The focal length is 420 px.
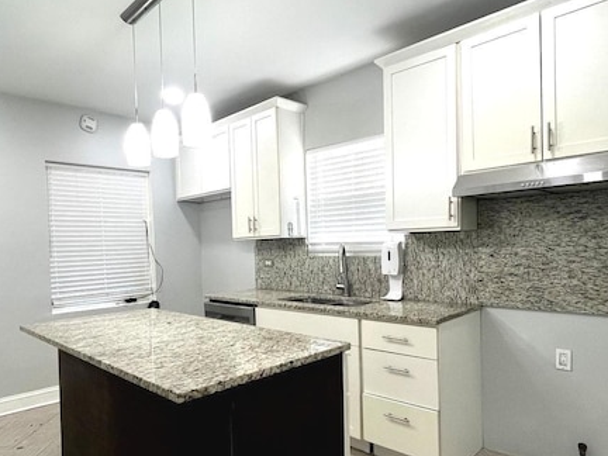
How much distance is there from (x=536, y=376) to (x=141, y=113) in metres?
3.91

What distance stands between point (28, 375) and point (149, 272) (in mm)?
1436

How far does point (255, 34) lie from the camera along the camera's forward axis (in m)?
2.68

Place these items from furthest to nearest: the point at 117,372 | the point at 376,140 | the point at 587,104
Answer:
the point at 376,140 > the point at 587,104 > the point at 117,372

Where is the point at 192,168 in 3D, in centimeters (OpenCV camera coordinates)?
(-118, -62, 430)

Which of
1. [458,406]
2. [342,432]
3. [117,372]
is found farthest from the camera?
[458,406]

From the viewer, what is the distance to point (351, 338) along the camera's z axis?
8.79ft

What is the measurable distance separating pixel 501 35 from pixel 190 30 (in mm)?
1753

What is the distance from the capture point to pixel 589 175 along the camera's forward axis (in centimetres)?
200

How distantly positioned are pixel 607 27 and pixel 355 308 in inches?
73.7

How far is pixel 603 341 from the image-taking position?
7.89 ft

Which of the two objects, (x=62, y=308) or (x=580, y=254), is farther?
(x=62, y=308)

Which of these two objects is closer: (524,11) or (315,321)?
(524,11)

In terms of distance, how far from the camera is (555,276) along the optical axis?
2522 millimetres

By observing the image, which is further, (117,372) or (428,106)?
(428,106)

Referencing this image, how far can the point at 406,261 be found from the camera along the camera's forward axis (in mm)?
3077

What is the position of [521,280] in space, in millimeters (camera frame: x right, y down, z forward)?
(1270, 315, 2632)

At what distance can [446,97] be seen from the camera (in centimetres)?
255

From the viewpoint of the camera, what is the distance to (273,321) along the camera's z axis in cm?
311

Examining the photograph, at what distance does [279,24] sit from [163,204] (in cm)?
254

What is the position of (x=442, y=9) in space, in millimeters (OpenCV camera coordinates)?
(777, -1248, 2511)

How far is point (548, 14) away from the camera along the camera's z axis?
86.7 inches

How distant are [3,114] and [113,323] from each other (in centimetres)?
235
